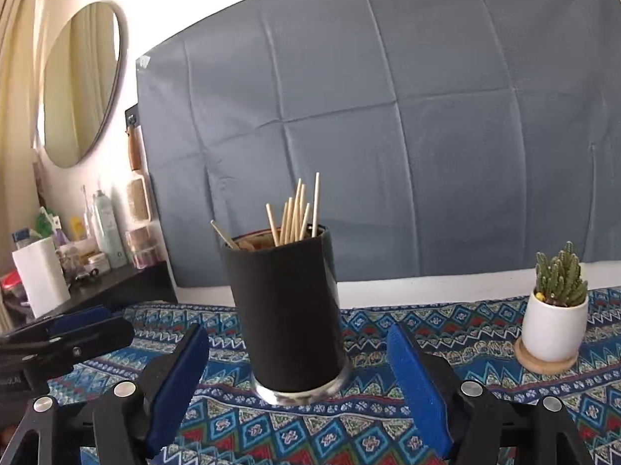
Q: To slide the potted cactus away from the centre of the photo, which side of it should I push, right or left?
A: Left
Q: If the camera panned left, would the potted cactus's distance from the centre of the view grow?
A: Yes
